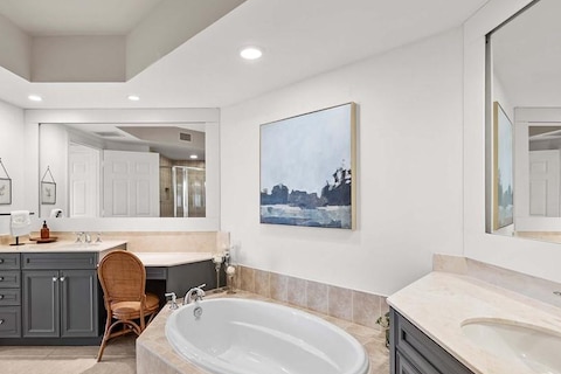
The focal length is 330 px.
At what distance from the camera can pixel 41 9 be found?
2.15m

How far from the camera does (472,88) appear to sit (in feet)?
6.16

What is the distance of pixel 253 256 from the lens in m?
3.03

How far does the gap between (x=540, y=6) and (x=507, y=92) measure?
1.14 ft

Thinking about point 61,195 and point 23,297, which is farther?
point 61,195

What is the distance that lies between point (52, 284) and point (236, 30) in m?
2.62

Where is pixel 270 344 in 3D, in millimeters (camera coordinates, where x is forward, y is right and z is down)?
(2479, -84, 1206)

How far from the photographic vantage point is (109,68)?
2.57 meters

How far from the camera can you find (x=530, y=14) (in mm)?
1572

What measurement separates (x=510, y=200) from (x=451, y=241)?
0.42 meters

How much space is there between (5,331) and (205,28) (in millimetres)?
3059

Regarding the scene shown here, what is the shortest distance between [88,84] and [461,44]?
104 inches

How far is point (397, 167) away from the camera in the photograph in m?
2.19

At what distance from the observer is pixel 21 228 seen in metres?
2.96

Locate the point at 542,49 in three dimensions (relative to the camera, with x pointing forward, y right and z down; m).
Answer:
(1.53, 1.09, -0.57)

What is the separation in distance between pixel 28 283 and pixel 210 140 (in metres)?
2.13

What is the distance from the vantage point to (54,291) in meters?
2.73

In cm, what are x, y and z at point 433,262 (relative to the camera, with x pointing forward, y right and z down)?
(201, 88, 45)

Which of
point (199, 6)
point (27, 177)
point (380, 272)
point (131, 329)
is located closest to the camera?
point (199, 6)

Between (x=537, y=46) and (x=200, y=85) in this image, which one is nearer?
(x=537, y=46)

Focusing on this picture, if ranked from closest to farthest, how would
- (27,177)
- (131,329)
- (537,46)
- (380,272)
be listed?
(537,46), (380,272), (131,329), (27,177)

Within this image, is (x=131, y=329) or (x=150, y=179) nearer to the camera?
(x=131, y=329)

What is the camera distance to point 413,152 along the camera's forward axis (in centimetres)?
212
